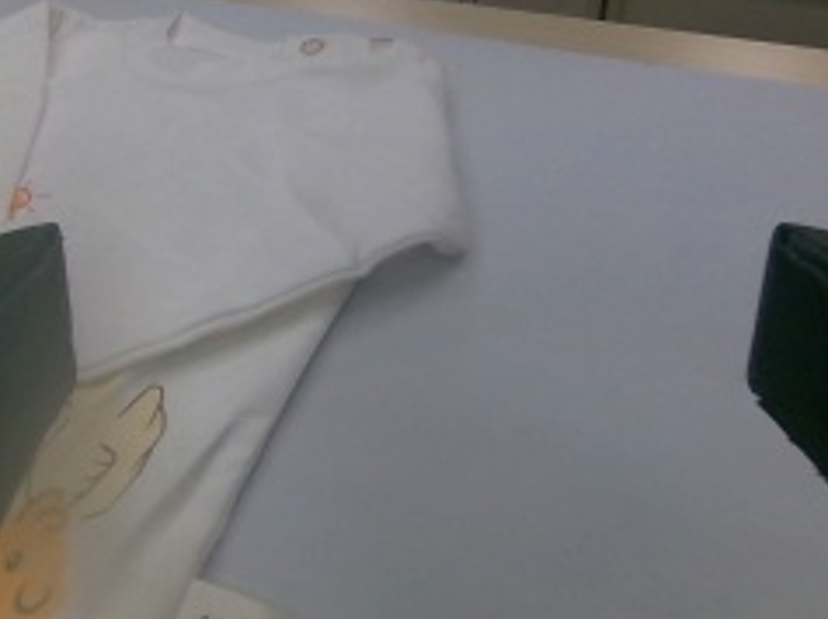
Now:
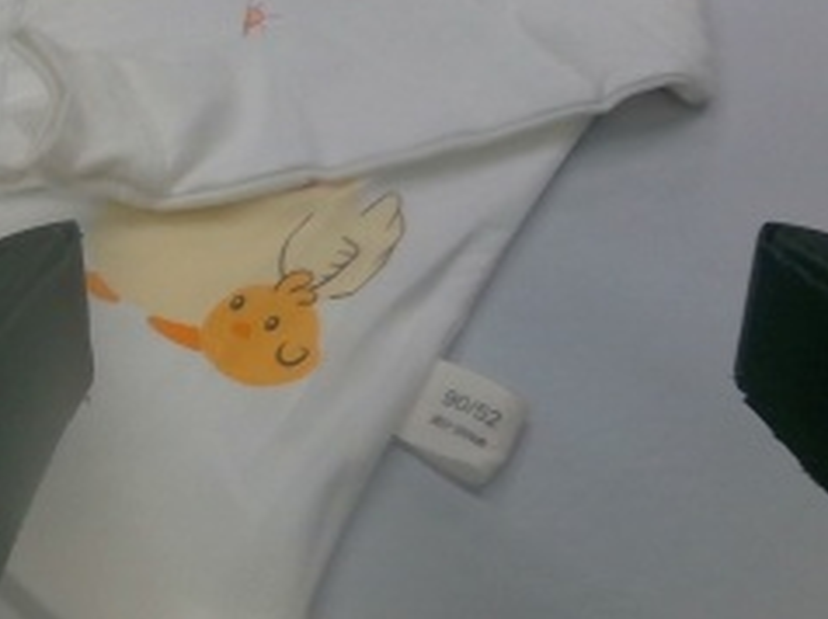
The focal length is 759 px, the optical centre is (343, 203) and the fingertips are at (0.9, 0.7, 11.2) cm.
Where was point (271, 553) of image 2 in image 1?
out of view
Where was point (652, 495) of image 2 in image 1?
out of view
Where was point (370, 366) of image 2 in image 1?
[120, 598]
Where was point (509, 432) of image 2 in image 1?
out of view
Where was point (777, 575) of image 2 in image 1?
out of view
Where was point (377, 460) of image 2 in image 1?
out of view
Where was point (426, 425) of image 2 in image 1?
out of view
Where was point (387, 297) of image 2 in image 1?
[143, 509]
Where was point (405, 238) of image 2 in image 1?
[165, 436]
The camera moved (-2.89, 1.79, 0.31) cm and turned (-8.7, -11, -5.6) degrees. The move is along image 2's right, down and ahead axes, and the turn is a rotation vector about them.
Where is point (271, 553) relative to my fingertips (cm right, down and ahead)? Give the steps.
Same point in image 1: out of view, so can't triangulate
Depth by eye ≈ 14.8 cm
Right of the camera = (x - centre x) × depth / focal length = (271 - 343) × 14.8 / 759 = -1.4 cm
Down from the camera = (y - centre y) × depth / focal length = (553 - 203) × 14.8 / 759 = 6.8 cm
Offset = (right, down, depth) - fingertips = (-1.4, 6.8, 14.8) - (0.9, 0.7, 11.2) = (-2.3, 6.1, 3.6) cm
Would the fingertips close on that exact spot? no
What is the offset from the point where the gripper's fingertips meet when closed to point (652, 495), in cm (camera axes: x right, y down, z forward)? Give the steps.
Same point in image 1: out of view, so can't triangulate
Depth by eye ≈ 15.3 cm
Right of the camera = (x - centre x) × depth / focal length = (652 - 343) × 15.3 / 759 = 6.2 cm
Down from the camera = (y - centre y) × depth / focal length = (495 - 203) × 15.3 / 759 = 5.9 cm
Offset = (right, down, depth) - fingertips = (6.2, 5.9, 15.3) - (0.9, 0.7, 11.2) = (5.3, 5.2, 4.1) cm
Would the fingertips close on that exact spot? no
